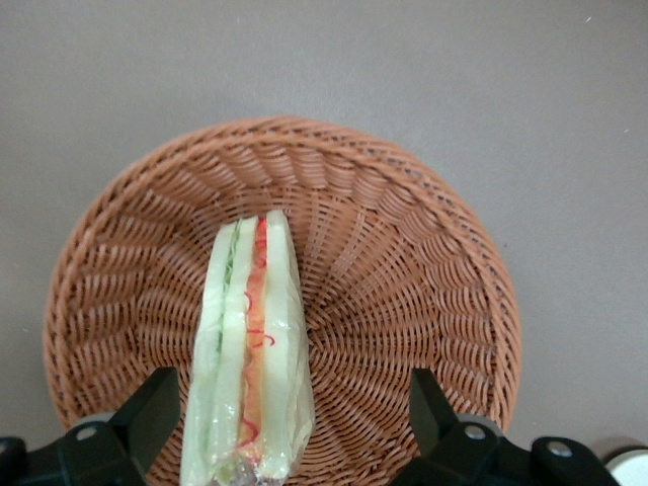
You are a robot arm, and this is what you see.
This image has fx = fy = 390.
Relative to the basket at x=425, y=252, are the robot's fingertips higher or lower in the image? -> The robot's fingertips are lower in the image.
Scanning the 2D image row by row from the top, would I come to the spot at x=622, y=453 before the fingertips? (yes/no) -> No.
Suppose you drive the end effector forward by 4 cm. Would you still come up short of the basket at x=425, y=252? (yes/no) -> yes
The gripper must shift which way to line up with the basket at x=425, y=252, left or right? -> For the basket at x=425, y=252, it's right.
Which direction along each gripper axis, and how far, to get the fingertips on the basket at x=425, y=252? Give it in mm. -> Shift 79 mm right, 32 mm up and 106 mm forward.
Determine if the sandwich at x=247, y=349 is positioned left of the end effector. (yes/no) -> yes
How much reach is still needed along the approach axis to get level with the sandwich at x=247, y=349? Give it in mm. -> Roughly 34 mm ahead of the tips.
